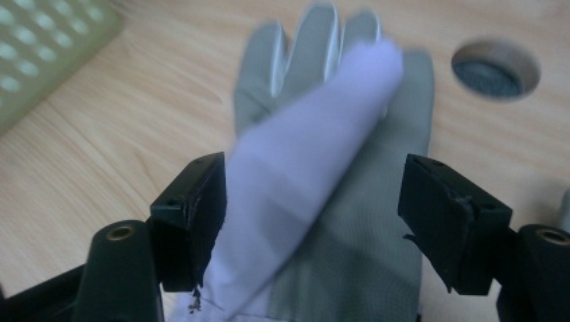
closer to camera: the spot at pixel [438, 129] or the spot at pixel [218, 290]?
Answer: The spot at pixel [218, 290]
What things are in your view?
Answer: A grey and lavender glove, part of a green perforated container, a wooden surface with a round hole, and black gripper jaws.
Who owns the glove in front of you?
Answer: I can't tell from the photo.
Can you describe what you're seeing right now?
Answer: Between my black gripper jaws is a blurry grey and pale lavender glove lying on a light wooden surface, with part of a green perforated container at the upper left and a round hole at the upper right.
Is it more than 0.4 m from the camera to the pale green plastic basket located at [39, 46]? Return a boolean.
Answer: False
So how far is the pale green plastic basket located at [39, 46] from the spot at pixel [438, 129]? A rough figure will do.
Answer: 0.26 m
